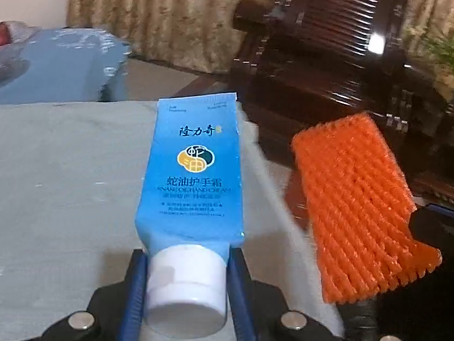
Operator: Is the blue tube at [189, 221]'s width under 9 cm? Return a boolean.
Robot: true
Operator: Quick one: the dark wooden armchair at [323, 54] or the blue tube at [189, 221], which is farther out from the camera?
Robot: The dark wooden armchair.
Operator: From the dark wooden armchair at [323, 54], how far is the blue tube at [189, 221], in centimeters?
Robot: ~176.4 cm
